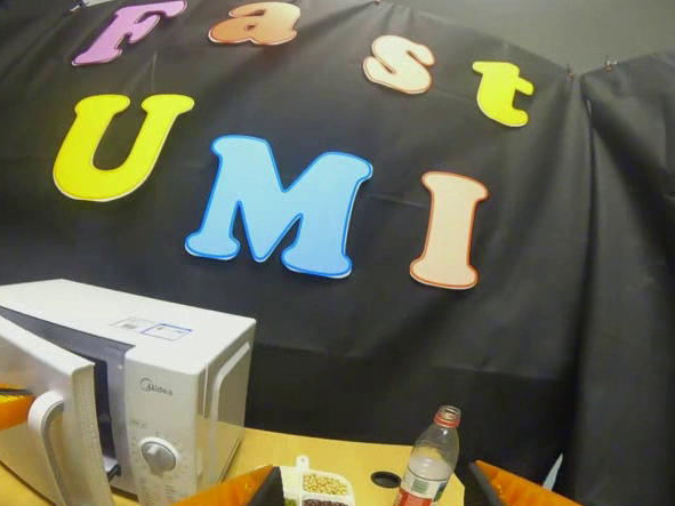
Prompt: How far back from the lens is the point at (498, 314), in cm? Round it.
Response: 74 cm.

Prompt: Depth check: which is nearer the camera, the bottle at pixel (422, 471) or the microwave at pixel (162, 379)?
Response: The microwave.

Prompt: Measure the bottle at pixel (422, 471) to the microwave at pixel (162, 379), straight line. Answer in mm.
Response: 307 mm.

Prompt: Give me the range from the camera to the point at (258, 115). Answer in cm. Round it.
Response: 76 cm.

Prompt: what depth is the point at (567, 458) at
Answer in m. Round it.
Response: 0.54 m.

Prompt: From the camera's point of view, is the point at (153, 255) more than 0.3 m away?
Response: Yes.

